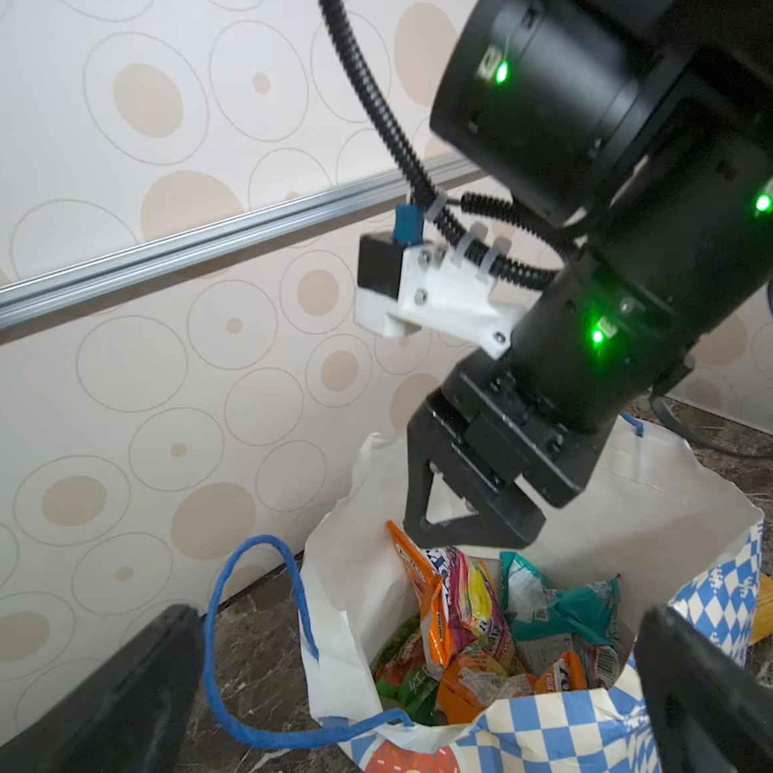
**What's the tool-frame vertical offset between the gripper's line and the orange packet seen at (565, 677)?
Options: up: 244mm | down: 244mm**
down: 244mm

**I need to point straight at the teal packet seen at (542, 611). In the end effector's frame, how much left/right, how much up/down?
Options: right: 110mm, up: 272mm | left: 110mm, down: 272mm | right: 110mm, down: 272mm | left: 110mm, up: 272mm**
right: 110mm, down: 272mm

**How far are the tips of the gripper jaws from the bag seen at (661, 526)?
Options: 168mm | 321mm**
321mm

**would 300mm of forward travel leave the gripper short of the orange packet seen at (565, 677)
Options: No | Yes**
No

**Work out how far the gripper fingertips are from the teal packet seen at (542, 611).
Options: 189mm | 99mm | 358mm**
358mm

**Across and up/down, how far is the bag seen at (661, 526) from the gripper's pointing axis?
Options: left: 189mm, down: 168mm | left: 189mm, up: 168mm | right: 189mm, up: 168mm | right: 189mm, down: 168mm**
right: 189mm, down: 168mm

